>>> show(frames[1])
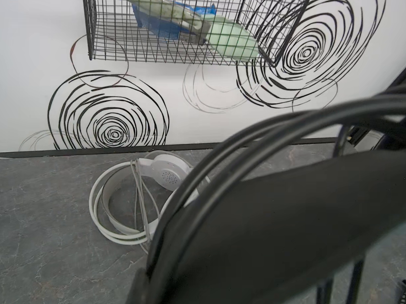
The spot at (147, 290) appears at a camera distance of 7.5 centimetres.
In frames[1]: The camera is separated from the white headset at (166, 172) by 47.8 centimetres.
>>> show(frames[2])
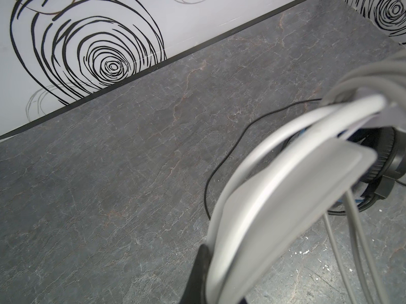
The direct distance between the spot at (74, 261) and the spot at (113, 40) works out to 45.9 centimetres.
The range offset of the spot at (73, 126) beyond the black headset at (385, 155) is 18.1 centimetres.
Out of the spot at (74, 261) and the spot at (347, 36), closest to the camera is the spot at (74, 261).
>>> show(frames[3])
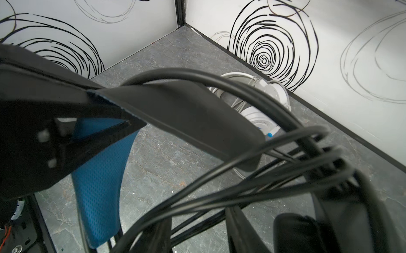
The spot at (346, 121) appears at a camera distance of 46.1 centimetres.
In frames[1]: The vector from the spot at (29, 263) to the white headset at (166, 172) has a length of 30.2 centimetres.
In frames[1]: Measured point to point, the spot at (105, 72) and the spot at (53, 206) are 29.8 centimetres apart.
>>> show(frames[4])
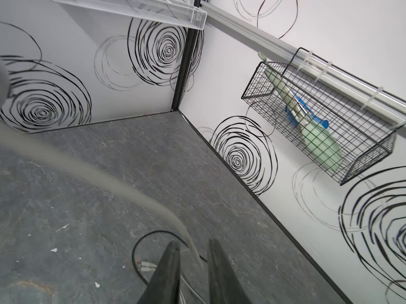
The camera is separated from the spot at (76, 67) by 52.8 centimetres.
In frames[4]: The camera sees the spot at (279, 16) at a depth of 49.2 centimetres.
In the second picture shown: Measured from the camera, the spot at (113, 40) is 43.3 centimetres away.
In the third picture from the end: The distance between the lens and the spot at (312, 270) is 29.0 centimetres.
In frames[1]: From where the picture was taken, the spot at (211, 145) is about 67.8 centimetres away.
